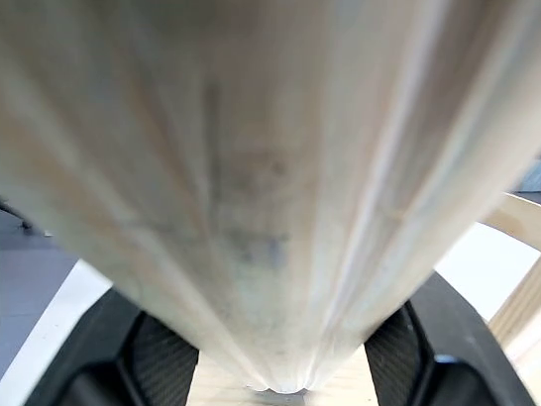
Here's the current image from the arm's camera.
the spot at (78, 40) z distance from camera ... 5.2 cm
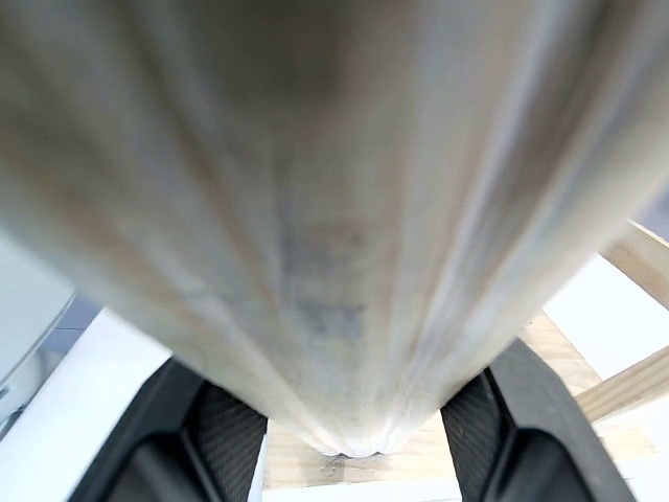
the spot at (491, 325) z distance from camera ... 6.6 cm
